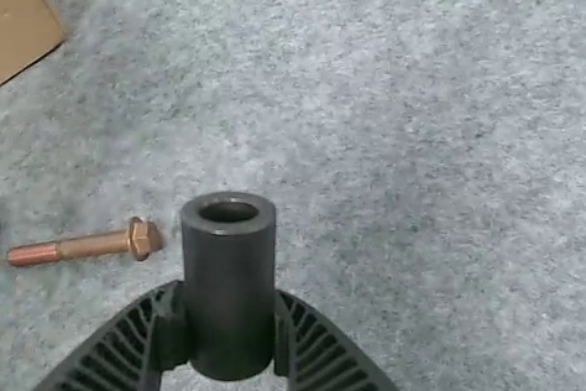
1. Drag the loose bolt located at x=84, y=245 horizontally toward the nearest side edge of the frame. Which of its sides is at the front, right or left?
Left
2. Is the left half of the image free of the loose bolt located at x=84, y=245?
No
